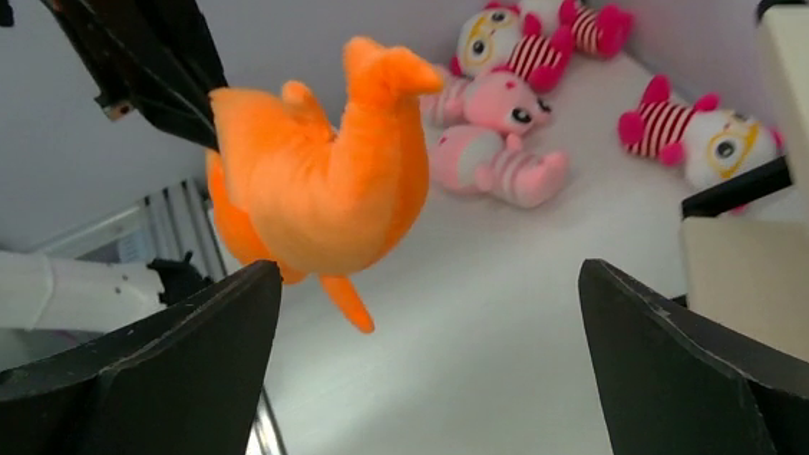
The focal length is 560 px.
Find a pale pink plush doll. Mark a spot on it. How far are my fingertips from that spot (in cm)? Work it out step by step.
Where the fingertips would meet: at (428, 271), depth ~ 14.9 cm
Pale pink plush doll: at (498, 42), depth ~ 87.2 cm
Ahead = object depth - fingertip depth = 87.2 - 14.9 = 72.3 cm
Right of the fingertips ~ 9.0 cm
Down from the fingertips ~ -25.6 cm
Total distance = sqrt(ahead**2 + right**2 + down**2) = sqrt(72.3**2 + 9.0**2 + (-25.6)**2) = 77.2 cm
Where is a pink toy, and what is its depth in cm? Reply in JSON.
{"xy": [474, 161], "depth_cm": 73.2}
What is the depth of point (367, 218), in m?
0.229
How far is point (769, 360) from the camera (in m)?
0.083
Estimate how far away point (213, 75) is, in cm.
32.2
